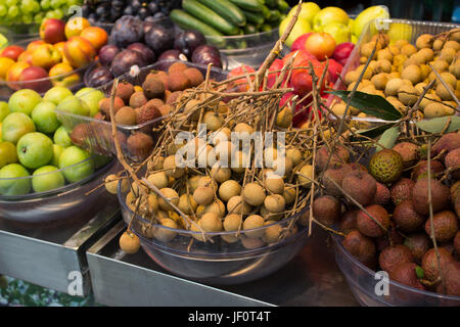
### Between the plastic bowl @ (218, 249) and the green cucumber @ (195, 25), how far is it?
about 68.7 cm

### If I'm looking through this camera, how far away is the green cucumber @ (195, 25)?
about 128.0 cm

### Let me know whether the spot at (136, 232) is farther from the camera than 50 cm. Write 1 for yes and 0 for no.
1

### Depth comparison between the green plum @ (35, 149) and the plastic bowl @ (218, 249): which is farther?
the green plum

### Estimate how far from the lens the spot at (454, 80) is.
about 89.5 cm

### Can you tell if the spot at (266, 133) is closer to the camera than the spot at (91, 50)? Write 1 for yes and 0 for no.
1

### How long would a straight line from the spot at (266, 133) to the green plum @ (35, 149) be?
about 32.9 cm

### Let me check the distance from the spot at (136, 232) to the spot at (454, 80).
about 47.5 cm

